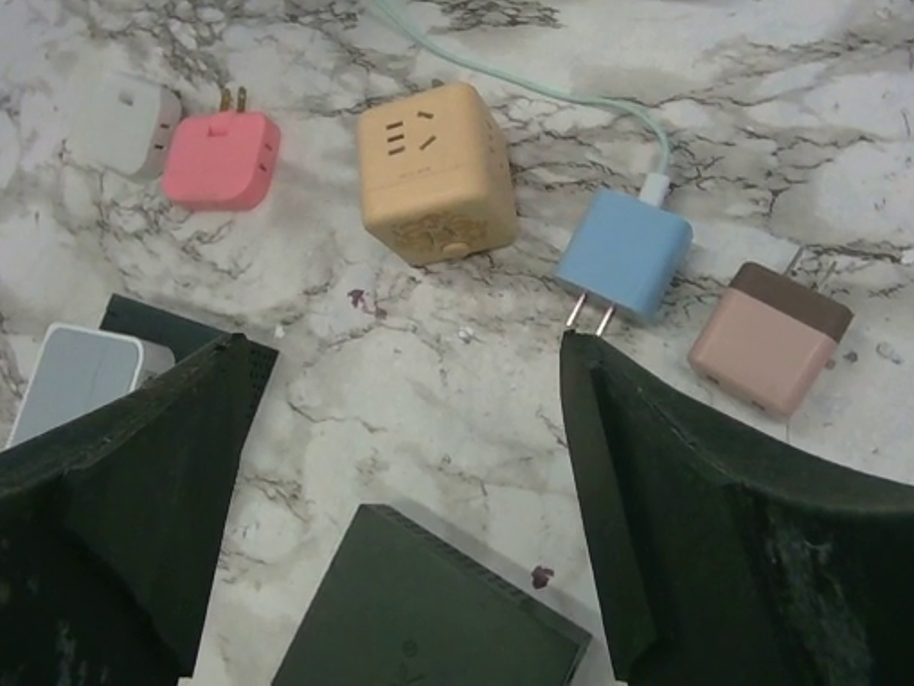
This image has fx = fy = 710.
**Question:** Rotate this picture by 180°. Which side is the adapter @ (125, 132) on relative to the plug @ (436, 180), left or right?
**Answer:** Right.

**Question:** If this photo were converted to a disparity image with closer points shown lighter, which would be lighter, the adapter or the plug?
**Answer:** The plug.

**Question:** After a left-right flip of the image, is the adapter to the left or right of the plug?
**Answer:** Right.

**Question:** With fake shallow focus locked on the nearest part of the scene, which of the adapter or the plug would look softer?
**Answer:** The adapter.

